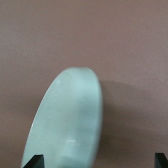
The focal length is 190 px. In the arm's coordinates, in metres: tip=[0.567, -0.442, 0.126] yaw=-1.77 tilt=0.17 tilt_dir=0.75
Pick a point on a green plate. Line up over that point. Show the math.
Green plate: pixel (69, 127)
Where the gripper would land: (117, 126)
Error right in the picture ~ -0.031 m
Error up in the picture ~ 0.023 m
Picture right, in the arm's axes = (cos(yaw), sin(yaw)) = (cos(-1.77), sin(-1.77)) = (-0.198, -0.980)
Picture up, in the arm's axes = (-sin(yaw), cos(yaw)) = (0.980, -0.198)
Move = error right * picture right + error up * picture up = -0.031 * (-0.198, -0.980) + 0.023 * (0.980, -0.198) = (0.029, 0.026) m
Goal = tip + move = (0.567, -0.442) + (0.029, 0.026) = (0.596, -0.416) m
Distance to move = sqrt(0.029**2 + 0.026**2) = 0.039 m
Lined up before the move (within 0.02 m)? 0.039 >= 0.02, so no
